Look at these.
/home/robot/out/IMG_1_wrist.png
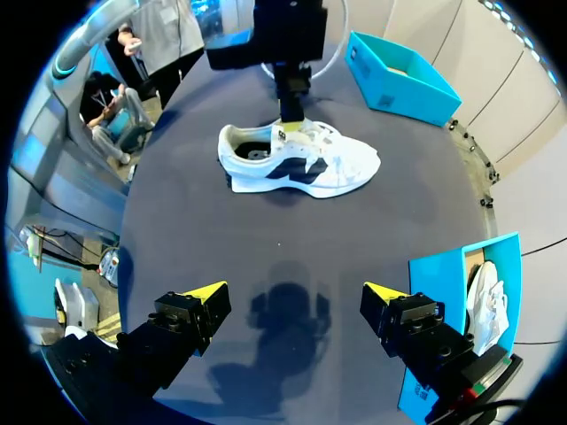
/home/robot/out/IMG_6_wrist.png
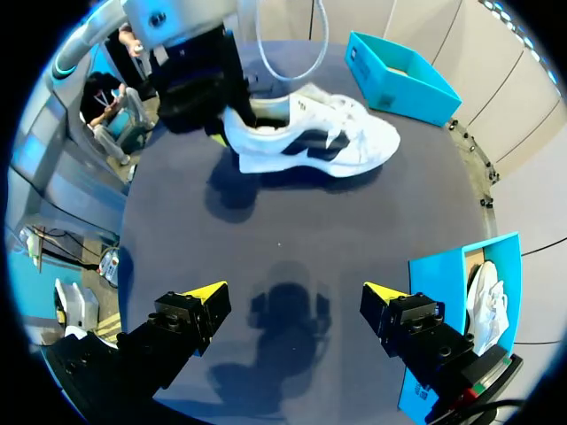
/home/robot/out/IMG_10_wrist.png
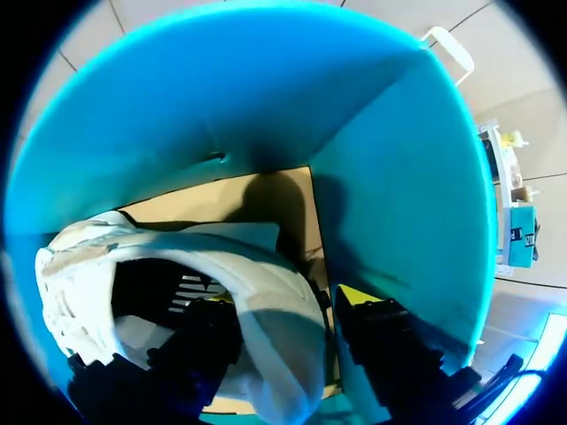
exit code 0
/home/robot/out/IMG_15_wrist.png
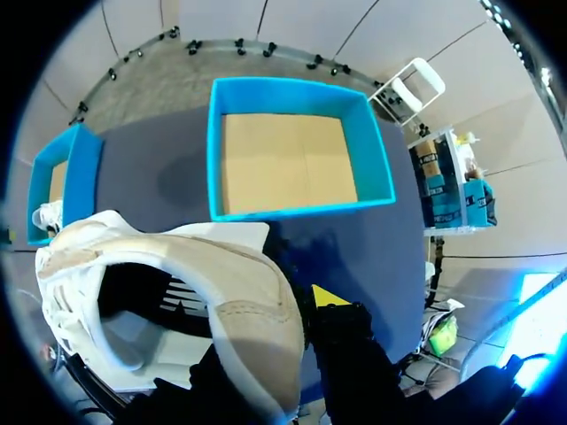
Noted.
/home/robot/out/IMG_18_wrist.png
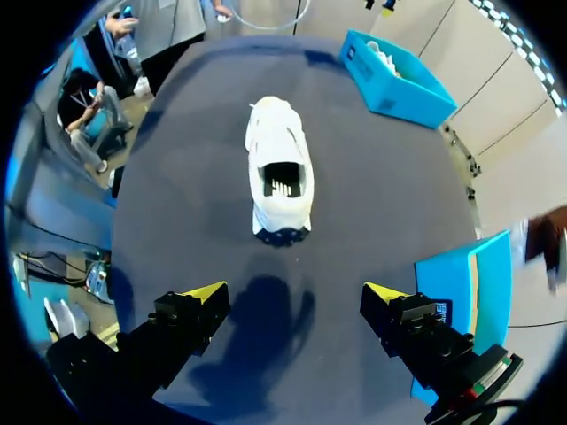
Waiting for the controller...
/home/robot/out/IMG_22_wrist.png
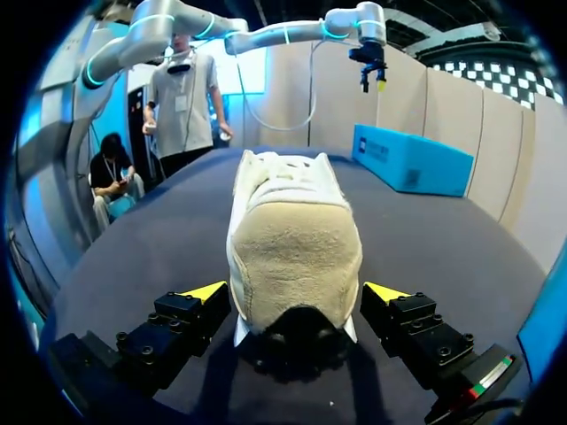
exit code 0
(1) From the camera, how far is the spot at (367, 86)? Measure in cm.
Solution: Somewhere near 50.3 cm.
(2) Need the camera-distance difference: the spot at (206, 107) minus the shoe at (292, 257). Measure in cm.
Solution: It's 82.4 cm farther away.
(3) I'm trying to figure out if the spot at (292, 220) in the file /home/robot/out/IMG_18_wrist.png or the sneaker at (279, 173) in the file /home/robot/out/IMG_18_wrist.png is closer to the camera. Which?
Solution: The spot at (292, 220) in the file /home/robot/out/IMG_18_wrist.png sits closer.
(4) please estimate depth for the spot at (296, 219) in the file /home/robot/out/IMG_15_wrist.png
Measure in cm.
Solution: Approximately 45.1 cm.
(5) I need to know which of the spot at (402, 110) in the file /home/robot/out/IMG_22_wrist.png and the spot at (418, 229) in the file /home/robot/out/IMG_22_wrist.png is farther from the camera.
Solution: The spot at (402, 110) in the file /home/robot/out/IMG_22_wrist.png is the more distant one.
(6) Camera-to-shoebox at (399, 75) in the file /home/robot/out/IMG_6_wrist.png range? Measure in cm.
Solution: Approximately 30.1 cm.
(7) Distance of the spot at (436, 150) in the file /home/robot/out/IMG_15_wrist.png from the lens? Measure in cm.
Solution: Close to 109.5 cm.
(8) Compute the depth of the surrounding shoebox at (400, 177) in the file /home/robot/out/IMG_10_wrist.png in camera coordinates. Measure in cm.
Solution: Estimated at 6.1 cm.
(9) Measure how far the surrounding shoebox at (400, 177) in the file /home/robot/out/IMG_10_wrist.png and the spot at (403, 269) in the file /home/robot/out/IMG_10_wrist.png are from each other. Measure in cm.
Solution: About 3.8 cm apart.
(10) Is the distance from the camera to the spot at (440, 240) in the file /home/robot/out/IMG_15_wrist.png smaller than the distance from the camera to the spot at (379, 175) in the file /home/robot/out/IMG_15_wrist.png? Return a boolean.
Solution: False
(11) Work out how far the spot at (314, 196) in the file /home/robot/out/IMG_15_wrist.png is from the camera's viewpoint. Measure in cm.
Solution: Around 46.6 cm.
